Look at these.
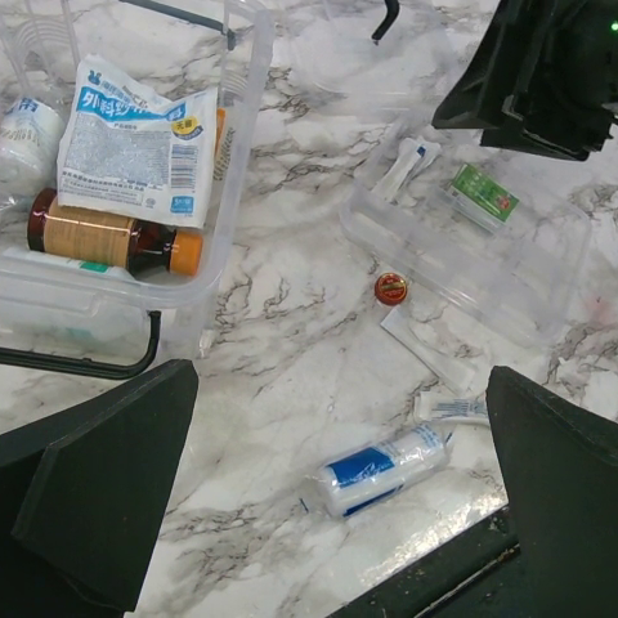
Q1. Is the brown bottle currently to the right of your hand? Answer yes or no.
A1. no

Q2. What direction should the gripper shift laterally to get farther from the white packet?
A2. right

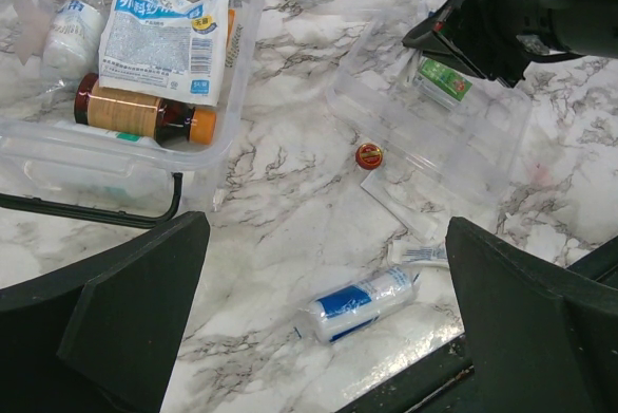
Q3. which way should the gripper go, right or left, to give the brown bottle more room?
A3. right

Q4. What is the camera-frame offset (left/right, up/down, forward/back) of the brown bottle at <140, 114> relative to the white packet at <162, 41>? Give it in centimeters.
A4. 1.3 centimetres left; 5.9 centimetres down; 1.1 centimetres back

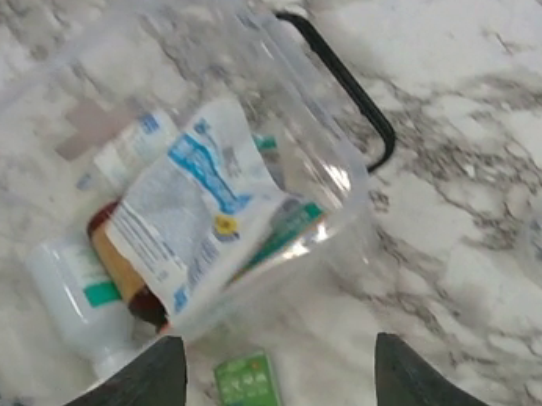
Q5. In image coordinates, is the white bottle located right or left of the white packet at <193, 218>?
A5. left

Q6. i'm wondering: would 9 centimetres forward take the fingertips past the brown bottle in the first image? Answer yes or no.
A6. no

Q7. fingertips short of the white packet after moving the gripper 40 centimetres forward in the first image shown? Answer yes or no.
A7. no

